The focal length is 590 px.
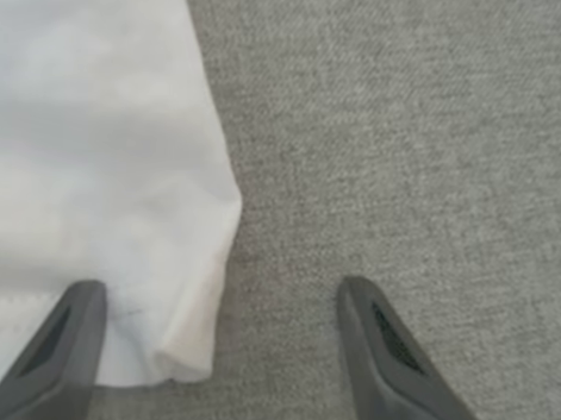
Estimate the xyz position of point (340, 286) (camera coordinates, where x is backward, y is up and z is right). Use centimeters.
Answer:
(-10.0, -1.3, 1.0)

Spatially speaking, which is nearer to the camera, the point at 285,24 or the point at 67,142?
the point at 67,142

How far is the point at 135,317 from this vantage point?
96 mm

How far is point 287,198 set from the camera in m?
0.104

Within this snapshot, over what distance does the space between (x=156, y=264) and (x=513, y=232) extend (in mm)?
64

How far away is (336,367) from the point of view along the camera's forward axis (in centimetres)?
9.7

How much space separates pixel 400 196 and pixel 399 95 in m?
0.019

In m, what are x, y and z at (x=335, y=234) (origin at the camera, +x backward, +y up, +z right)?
(-0.103, -0.004, 0.010)

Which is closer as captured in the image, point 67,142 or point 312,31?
point 67,142

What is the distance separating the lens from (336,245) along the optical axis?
10.3 cm

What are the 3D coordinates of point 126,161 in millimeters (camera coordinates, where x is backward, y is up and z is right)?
(-96, 8, -25)

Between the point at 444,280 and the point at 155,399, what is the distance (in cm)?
5.4

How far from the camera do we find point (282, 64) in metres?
0.110

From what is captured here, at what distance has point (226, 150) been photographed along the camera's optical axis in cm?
10.4

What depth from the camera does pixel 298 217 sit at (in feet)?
0.338

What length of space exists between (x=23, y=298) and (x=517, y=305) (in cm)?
8.6

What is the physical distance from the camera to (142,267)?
0.321 ft

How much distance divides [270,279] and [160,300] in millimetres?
19

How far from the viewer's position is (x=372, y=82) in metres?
0.111
